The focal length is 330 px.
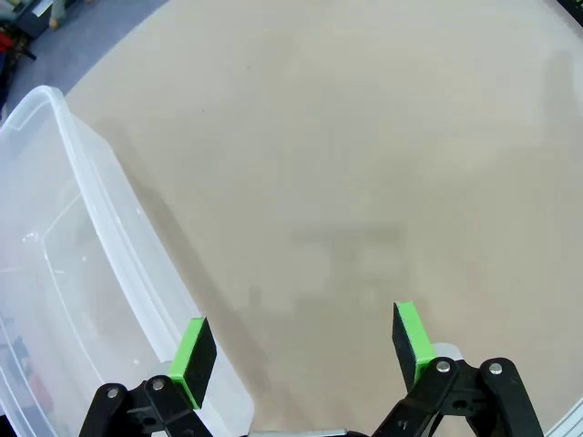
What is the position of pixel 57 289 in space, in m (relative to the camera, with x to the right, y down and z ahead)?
(-0.251, 0.072, 0.289)

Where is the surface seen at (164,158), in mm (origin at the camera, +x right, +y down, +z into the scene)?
(-115, -59, 283)

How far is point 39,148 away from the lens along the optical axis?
0.246 meters

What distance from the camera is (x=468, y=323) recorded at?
0.735 ft

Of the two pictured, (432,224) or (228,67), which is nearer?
(432,224)

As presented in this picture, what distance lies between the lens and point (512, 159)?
23.2cm

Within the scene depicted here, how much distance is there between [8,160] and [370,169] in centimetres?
32.3

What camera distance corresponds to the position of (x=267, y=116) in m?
0.271

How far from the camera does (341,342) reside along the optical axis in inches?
9.41

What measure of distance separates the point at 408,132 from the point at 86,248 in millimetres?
318

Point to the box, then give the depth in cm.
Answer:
(100,228), 17.1 cm

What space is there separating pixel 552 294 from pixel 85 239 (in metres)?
0.436

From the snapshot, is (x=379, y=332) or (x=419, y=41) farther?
(x=419, y=41)

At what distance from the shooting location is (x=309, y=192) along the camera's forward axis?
25.7 centimetres

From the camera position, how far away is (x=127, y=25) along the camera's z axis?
1.480 m

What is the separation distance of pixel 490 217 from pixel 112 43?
78.25 inches

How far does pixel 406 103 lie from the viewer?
0.829ft
